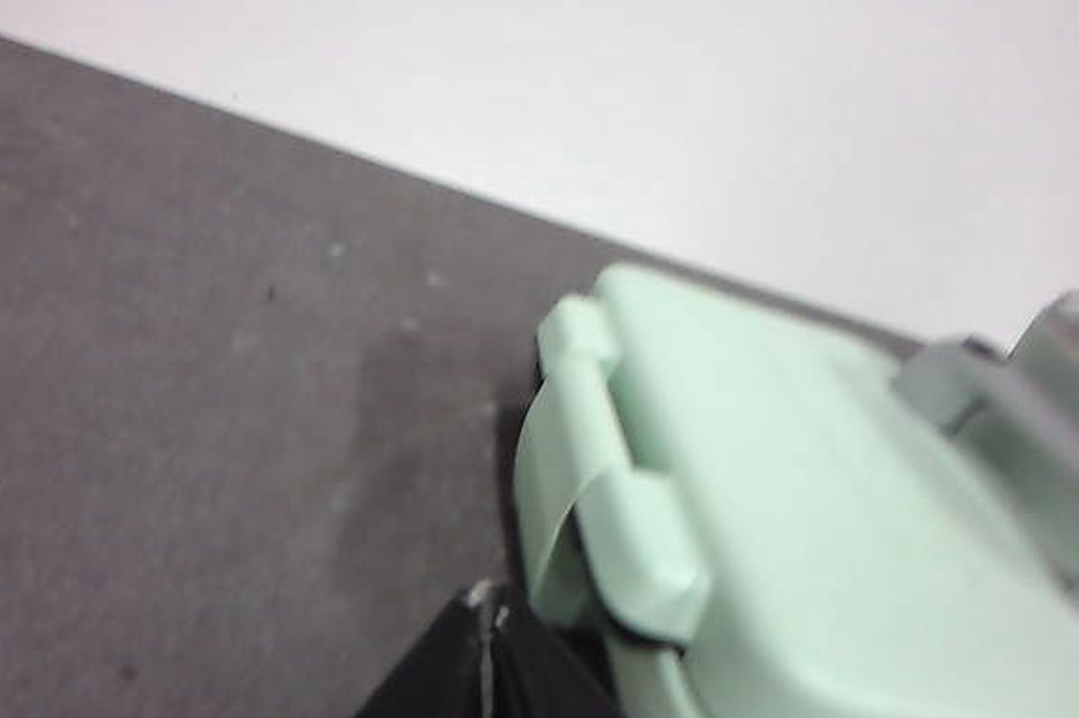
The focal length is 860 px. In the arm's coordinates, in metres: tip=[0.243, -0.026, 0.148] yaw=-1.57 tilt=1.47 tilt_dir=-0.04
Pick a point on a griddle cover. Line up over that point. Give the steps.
Griddle cover: at (814, 540)
Going straight down, the gripper lands: below the image
Gap right in the image ≈ 0.113 m
Gap up in the image ≈ 0.113 m
Image right, in the arm's axes = (cos(yaw), sin(yaw)) = (cos(-1.57), sin(-1.57)) = (0.001, -1.000)
Image up, in the arm's axes = (-sin(yaw), cos(yaw)) = (1.000, 0.001)
Move = gap right × image right + gap up × image up = 0.113 × (0.001, -1.000) + 0.113 × (1.000, 0.001) = (0.113, -0.113) m
New position = tip + move = (0.243, -0.026) + (0.113, -0.113) = (0.356, -0.139) m
Distance to move = √(0.113² + (-0.113)²) = 0.160 m
Lined up already (within 0.02 m)? 0.160 ≥ 0.02, so no
